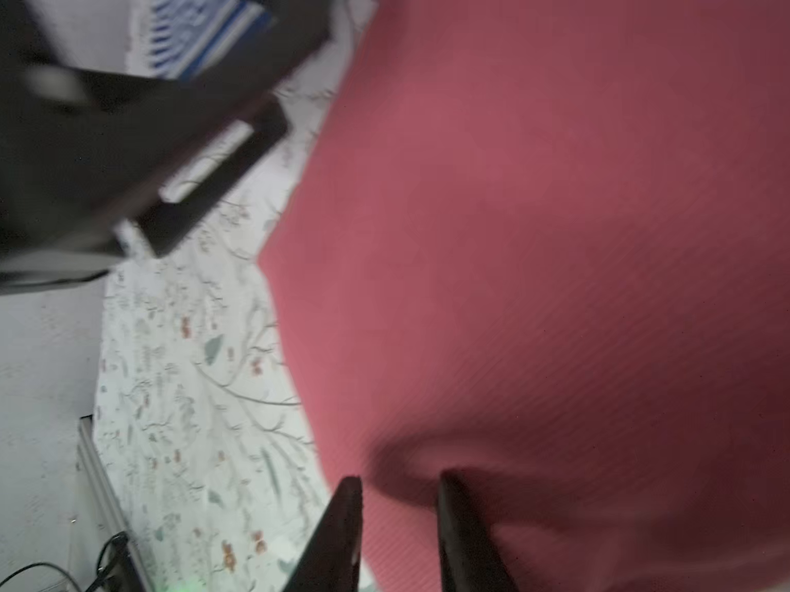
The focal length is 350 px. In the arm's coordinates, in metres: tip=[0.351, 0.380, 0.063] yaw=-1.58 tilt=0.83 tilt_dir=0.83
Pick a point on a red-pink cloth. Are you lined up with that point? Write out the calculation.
Red-pink cloth: pixel (707, 153)
Going straight down, the gripper lands at: (409, 489)
Error right in the picture ≈ 0.066 m
Error up in the picture ≈ 0.075 m
Picture right, in the arm's axes = (cos(yaw), sin(yaw)) = (cos(-1.58), sin(-1.58)) = (-0.009, -1.000)
Picture up, in the arm's axes = (-sin(yaw), cos(yaw)) = (1.000, -0.009)
Move = error right × picture right + error up × picture up = 0.066 × (-0.009, -1.000) + 0.075 × (1.000, -0.009) = (0.074, -0.067) m
New position = tip + move = (0.351, 0.380) + (0.074, -0.067) = (0.425, 0.313) m
Length of the move = √(0.074² + (-0.067)²) = 0.100 m
Lined up (within 0.02 m)? 0.100 ≥ 0.02, so no
